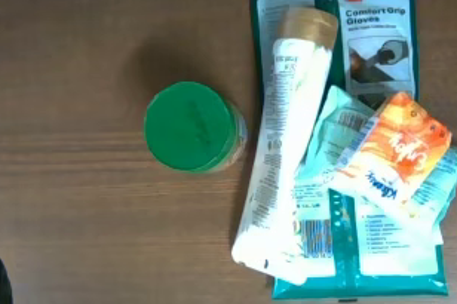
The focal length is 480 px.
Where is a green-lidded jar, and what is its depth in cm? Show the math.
Position in the image: (193, 123)
Endpoints: (167, 165), (219, 97)
Apparent size = √((219 - 167)² + (165 - 97)²) = 86 px
Actual size ≈ 6.3 cm
Depth = focal length · actual size / apparent size = 480 · 6.3 / 86 = 35.2 cm
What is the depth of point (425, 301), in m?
0.391
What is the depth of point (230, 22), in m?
0.447
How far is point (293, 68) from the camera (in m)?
0.371
